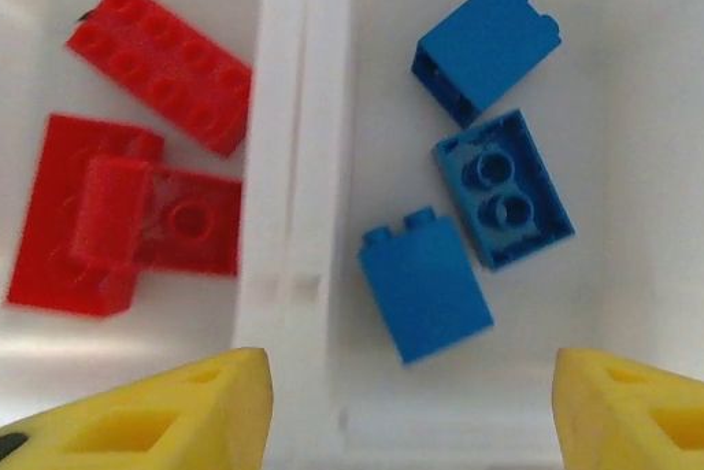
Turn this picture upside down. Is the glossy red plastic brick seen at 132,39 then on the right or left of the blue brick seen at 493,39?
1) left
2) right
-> 2
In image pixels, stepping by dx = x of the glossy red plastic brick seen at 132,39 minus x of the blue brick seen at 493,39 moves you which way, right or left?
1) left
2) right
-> 1
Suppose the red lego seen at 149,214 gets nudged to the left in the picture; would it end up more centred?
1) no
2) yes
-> 1
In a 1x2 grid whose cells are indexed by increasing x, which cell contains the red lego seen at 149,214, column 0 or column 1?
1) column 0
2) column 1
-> 1
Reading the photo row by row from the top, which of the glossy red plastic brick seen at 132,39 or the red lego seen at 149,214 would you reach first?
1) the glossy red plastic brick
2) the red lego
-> 1
